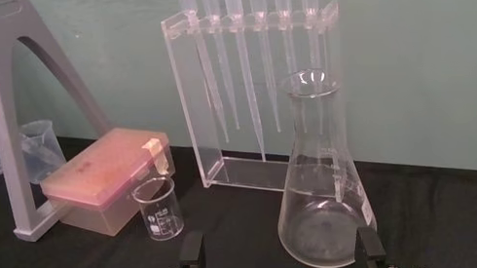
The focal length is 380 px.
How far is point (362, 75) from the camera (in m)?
0.655
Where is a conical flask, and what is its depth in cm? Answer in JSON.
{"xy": [326, 206], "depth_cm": 35.5}
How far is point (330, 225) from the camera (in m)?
0.342
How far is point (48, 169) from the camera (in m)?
0.490
